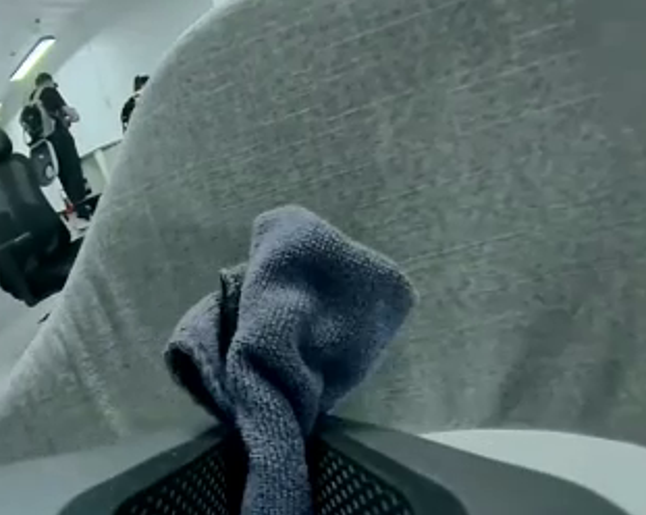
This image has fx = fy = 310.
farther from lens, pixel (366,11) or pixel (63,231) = pixel (63,231)
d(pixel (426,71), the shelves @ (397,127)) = shelves not visible
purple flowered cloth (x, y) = no purple flowered cloth visible
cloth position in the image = (298,314)
